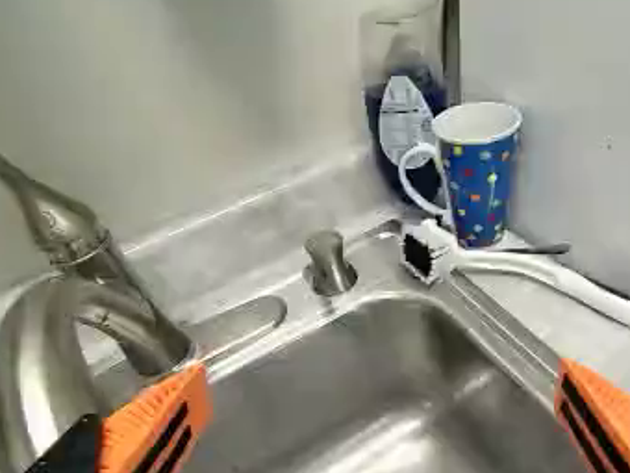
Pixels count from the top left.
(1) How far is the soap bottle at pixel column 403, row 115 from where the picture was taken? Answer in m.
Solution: 0.481 metres
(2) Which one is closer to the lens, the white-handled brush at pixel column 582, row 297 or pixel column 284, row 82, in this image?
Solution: the white-handled brush at pixel column 582, row 297
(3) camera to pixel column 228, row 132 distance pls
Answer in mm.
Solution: 501 millimetres
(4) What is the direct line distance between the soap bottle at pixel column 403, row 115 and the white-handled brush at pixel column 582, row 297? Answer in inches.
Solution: 10.4 inches
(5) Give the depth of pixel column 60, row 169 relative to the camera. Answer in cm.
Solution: 45.5 centimetres
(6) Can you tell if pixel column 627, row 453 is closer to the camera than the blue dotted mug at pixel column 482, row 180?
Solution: yes
